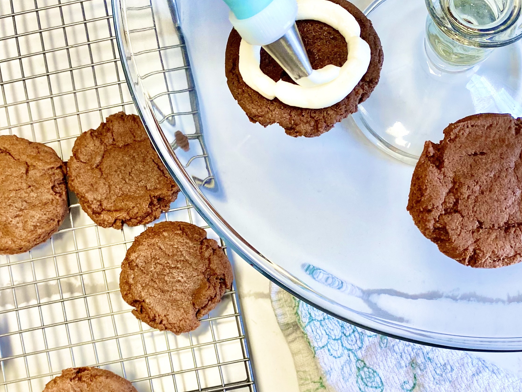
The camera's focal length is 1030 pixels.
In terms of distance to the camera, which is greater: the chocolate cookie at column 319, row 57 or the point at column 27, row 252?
the point at column 27, row 252

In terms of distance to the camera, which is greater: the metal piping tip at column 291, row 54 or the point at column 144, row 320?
the point at column 144, row 320

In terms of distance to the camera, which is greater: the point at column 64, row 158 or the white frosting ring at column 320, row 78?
the point at column 64, row 158

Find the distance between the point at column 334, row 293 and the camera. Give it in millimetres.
roughly 414 mm

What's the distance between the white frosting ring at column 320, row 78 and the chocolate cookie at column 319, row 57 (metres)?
roughly 0.010 m

